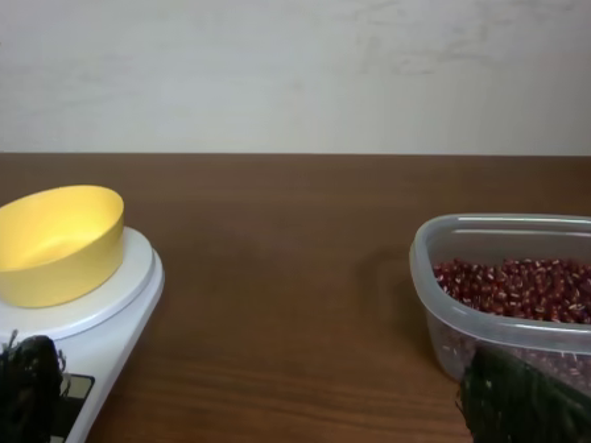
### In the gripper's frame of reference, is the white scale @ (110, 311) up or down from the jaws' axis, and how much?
5.1 inches down

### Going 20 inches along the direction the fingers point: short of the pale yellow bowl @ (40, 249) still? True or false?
False

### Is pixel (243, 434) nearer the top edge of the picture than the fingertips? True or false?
False

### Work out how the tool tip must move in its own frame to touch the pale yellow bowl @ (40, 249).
7.8 inches left; 4.6 inches down; 9.7 inches forward

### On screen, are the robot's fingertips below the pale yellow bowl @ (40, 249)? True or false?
True

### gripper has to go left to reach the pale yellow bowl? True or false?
True

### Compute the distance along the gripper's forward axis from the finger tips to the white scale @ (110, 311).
7.1 inches

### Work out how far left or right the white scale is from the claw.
4.6 inches left

